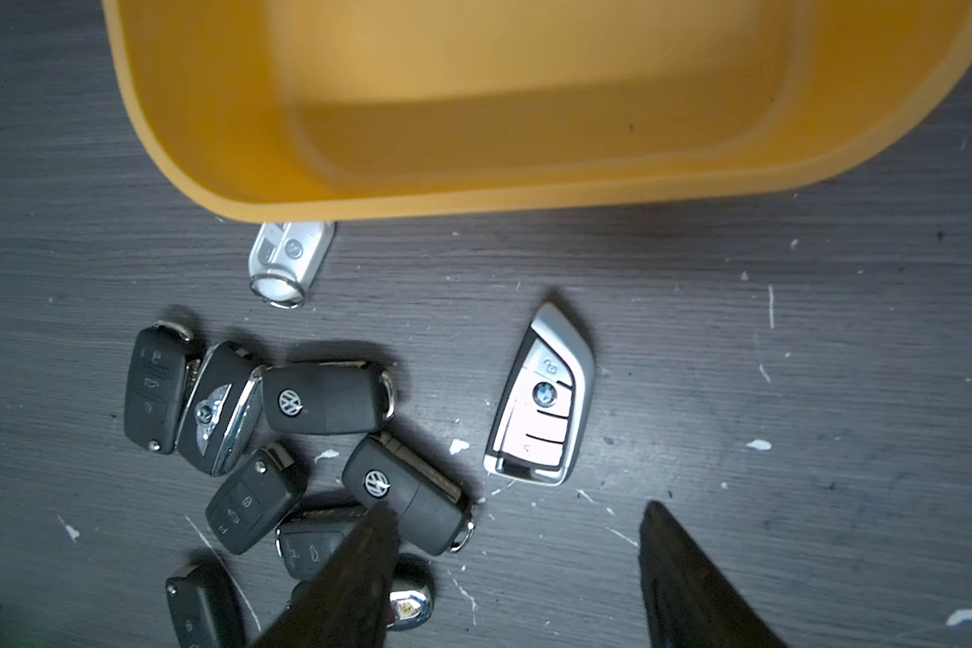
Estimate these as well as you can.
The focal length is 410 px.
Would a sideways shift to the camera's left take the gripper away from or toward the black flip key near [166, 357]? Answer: toward
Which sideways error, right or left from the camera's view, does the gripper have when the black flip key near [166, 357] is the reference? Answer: right
